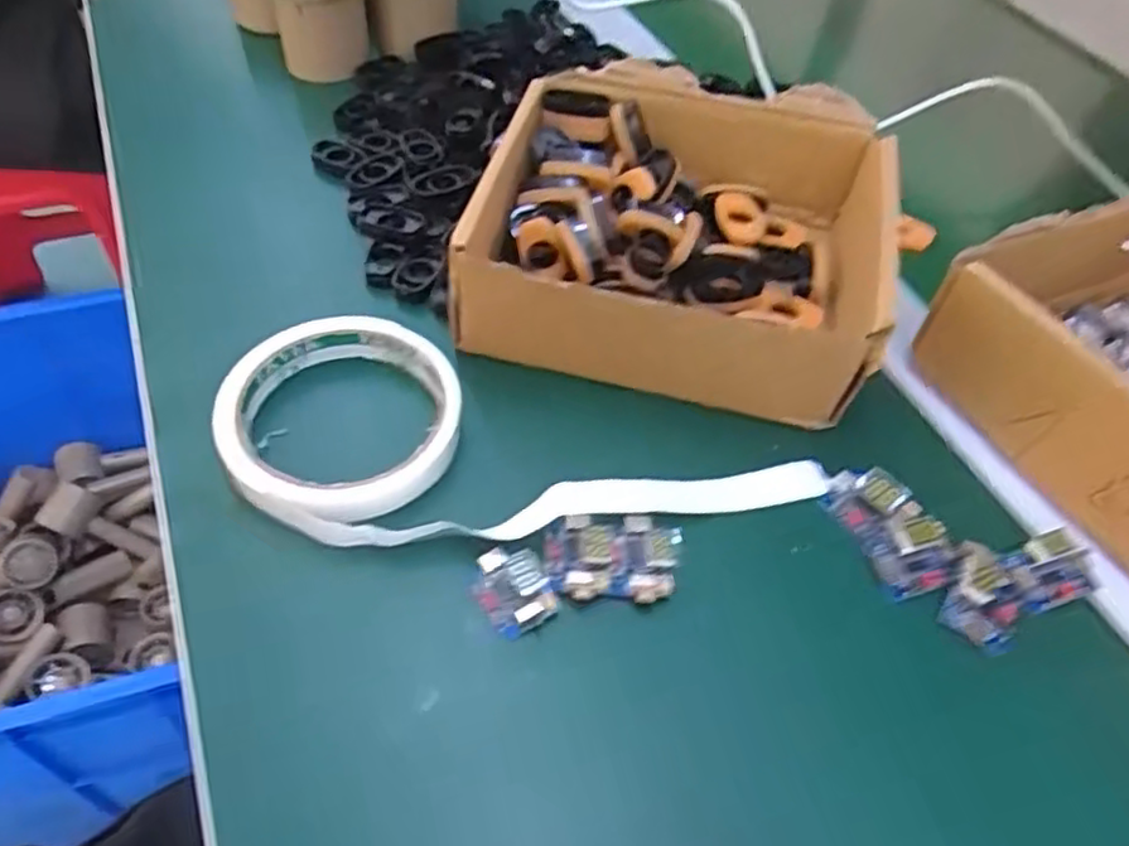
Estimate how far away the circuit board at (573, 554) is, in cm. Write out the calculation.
Opposite edges: (578, 515), (578, 602)
Actual span ≈ 3.1 cm
Span in the image = 602 − 515 = 87 px
Focal length ≈ 820 px
Depth = focal length × actual span / span in the image = 820 × 3.1 / 87 = 29.2 cm
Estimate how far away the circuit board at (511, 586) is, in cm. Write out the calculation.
Opposite edges: (492, 548), (533, 629)
Actual span ≈ 3.1 cm
Span in the image = √((533 − 492)² + (629 − 548)²) = 91 px
Depth = focal length × actual span / span in the image = 820 × 3.1 / 91 = 27.9 cm
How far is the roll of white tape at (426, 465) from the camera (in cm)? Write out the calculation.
Opposite edges: (282, 330), (801, 501)
Actual span ≈ 21.5 cm
Span in the image = √((801 − 282)² + (501 − 330)²) = 546 px
Depth = focal length × actual span / span in the image = 820 × 21.5 / 546 = 32.3 cm
